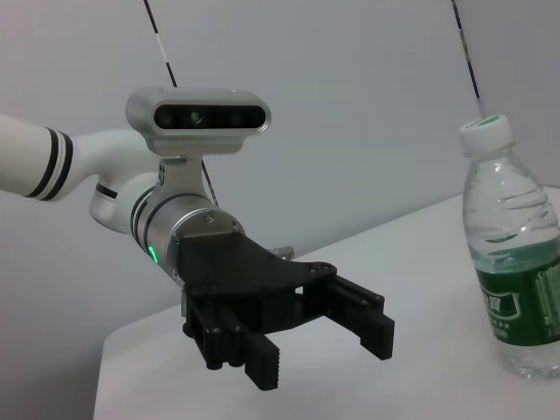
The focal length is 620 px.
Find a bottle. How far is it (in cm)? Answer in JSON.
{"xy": [520, 267], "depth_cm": 40.6}
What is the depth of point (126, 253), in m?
0.856
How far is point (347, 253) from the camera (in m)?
0.832
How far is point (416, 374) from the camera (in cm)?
49.0
